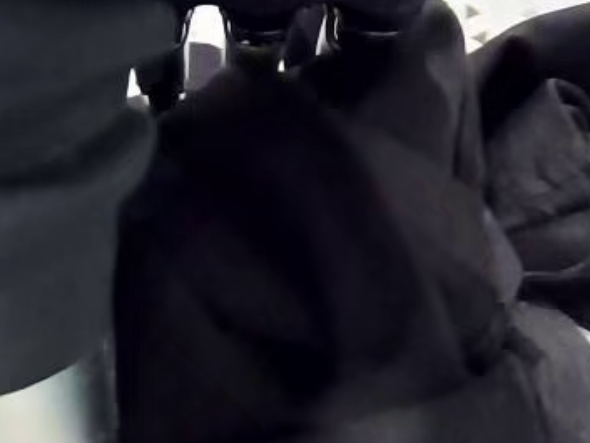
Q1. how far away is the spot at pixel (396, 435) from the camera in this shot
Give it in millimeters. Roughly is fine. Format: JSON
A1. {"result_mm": 98}

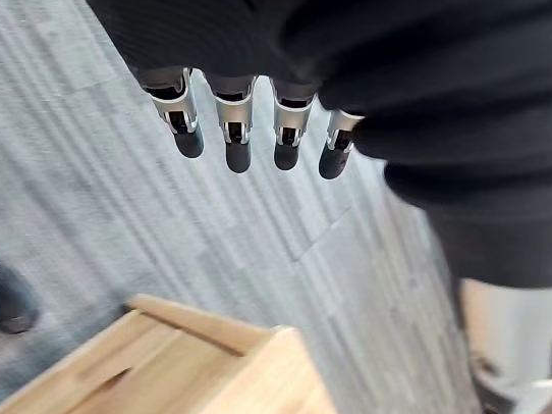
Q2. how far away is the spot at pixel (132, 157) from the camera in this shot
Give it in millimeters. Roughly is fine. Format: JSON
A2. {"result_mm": 632}

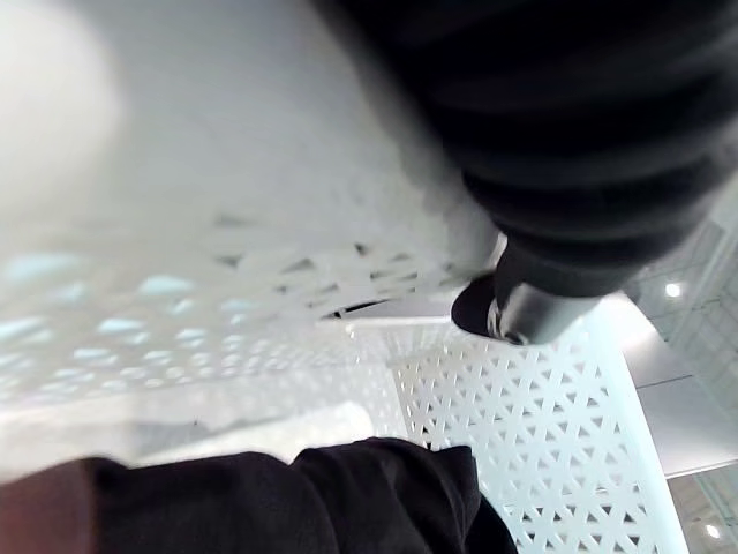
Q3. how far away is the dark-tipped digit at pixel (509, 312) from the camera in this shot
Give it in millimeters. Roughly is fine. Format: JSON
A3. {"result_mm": 92}

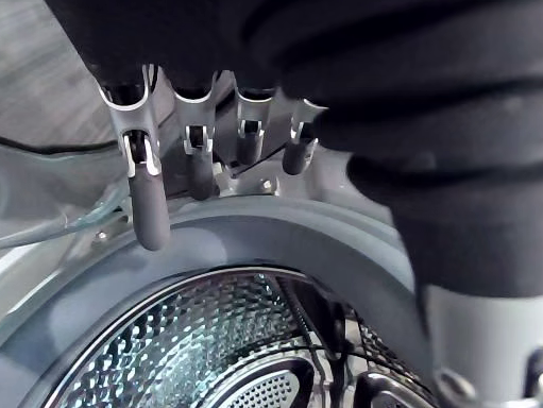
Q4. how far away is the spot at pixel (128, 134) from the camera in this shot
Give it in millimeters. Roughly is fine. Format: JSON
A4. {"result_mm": 120}

